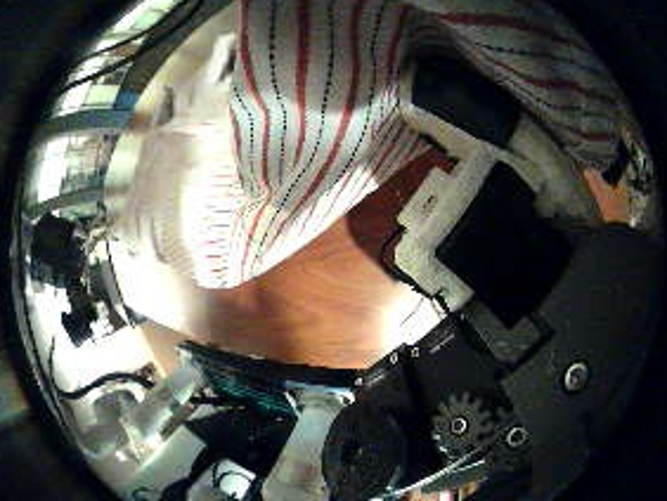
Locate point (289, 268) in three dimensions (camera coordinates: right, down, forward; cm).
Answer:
(-4.0, 1.6, 15.8)

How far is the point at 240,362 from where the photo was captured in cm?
35.2

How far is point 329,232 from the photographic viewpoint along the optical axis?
140 mm

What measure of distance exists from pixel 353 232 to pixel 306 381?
29.1cm

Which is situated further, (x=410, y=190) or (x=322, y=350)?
(x=322, y=350)

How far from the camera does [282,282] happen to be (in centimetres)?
16.4

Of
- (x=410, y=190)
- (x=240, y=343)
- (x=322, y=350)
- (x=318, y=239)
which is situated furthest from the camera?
(x=240, y=343)

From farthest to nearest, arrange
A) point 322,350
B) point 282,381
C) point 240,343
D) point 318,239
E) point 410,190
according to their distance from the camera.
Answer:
point 282,381
point 240,343
point 322,350
point 318,239
point 410,190

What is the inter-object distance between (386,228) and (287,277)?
98 mm

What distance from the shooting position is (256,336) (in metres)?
0.196

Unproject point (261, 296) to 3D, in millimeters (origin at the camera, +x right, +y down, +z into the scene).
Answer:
(-76, 48, 177)

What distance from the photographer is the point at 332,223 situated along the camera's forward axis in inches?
5.45

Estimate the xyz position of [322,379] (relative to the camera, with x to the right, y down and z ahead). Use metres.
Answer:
(-0.020, 0.228, 0.273)

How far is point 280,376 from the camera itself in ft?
0.964

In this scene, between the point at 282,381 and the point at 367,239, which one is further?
the point at 282,381

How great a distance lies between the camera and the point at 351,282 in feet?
0.473

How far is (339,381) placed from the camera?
262 mm

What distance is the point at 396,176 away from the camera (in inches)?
4.61

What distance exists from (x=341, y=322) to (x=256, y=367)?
31.5cm

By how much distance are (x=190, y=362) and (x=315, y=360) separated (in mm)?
520

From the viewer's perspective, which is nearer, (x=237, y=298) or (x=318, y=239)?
(x=318, y=239)

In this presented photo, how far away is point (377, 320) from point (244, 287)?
0.140 metres
